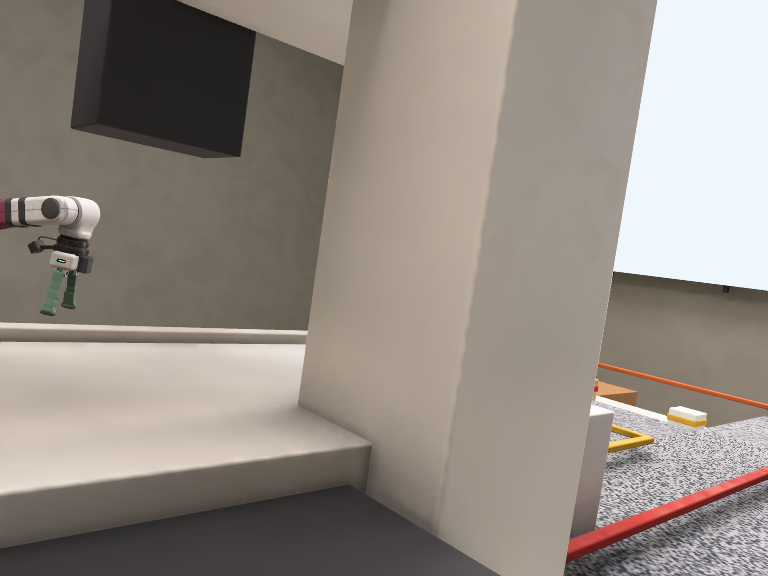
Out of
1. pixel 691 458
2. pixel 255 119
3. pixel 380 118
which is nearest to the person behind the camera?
pixel 380 118

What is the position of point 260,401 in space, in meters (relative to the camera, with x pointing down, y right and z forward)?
(0.066, -0.072, 0.365)

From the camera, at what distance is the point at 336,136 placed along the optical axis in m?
0.36

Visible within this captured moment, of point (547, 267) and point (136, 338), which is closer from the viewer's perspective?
point (547, 267)

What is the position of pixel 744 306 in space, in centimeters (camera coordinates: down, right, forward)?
(12.3, 239.3, 414.8)

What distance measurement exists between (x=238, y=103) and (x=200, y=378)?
0.830 feet

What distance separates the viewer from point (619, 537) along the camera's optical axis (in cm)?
44.6

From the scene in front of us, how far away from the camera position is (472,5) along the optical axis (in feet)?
0.94

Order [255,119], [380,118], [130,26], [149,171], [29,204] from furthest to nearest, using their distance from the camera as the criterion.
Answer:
[255,119] > [149,171] > [29,204] > [130,26] > [380,118]

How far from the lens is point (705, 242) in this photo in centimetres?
419.6

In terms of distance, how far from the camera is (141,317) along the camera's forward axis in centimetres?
583.7

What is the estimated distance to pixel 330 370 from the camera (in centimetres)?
34.7

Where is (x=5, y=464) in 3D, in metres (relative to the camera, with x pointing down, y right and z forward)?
(0.065, -0.139, 0.229)

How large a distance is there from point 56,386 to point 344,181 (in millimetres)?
191

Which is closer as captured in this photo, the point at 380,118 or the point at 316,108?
the point at 380,118

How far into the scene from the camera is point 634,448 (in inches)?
30.49

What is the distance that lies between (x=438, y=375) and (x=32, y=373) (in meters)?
0.23

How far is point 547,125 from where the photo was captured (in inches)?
11.58

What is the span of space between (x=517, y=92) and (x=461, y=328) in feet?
0.35

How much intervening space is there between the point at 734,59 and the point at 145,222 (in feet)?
15.99

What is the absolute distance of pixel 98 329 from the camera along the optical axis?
46.4 centimetres

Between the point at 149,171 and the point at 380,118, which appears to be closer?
the point at 380,118

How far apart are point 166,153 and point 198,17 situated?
569.3cm
